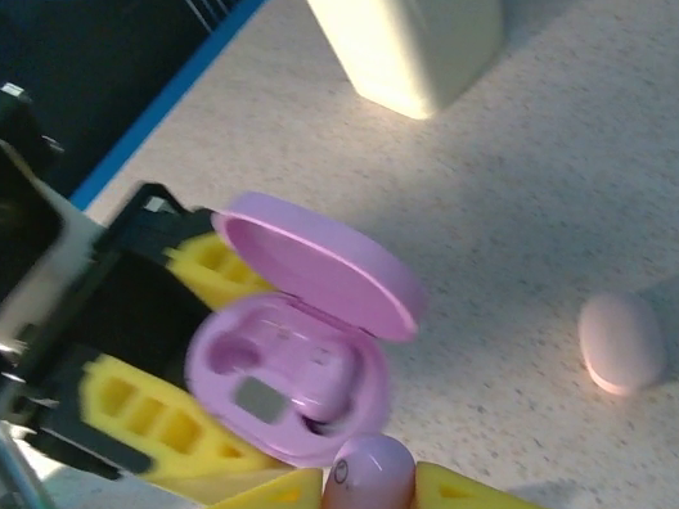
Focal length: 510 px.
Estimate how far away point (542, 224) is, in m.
0.358
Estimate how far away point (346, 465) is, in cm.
8.5
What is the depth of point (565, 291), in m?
0.330
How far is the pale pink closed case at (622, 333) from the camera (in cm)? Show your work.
Real span ≈ 6.0 cm
Edges: (622, 292), (622, 396)
Span in the image = 396 - 292 = 104 px
Depth = focal length * real span / span in the image = 510 * 6.0 / 104 = 29.4 cm
